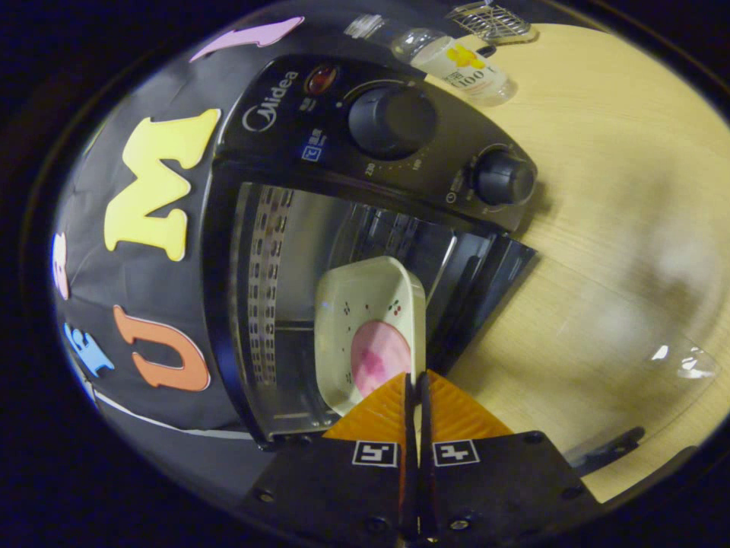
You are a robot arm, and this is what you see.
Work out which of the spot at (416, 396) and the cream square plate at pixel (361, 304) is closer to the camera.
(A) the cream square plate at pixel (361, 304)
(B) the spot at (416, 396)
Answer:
B
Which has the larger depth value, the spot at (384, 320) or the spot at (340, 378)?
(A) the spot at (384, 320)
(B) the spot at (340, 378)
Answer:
B
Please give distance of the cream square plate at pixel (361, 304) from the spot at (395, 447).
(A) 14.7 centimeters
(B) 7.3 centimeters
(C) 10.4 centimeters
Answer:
A
